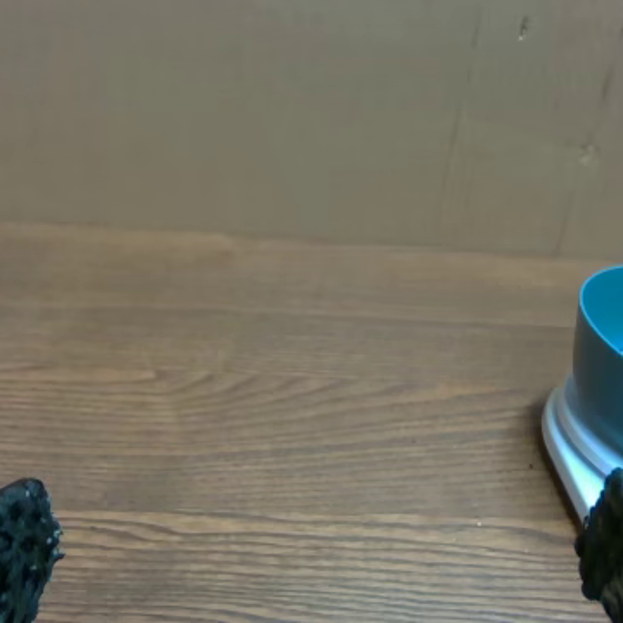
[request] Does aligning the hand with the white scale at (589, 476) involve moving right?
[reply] yes
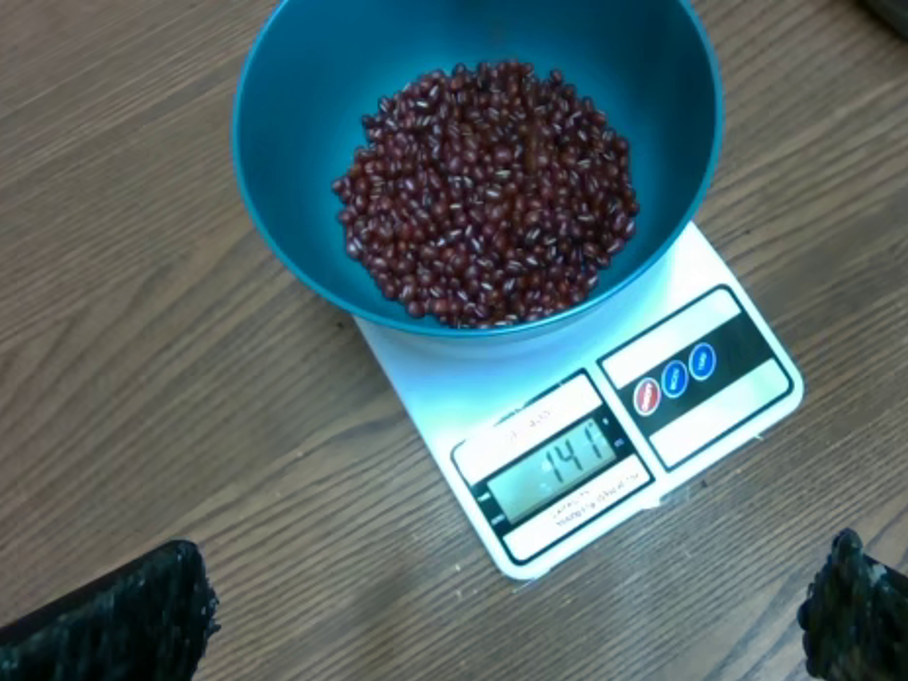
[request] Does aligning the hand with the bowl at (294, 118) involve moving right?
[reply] no
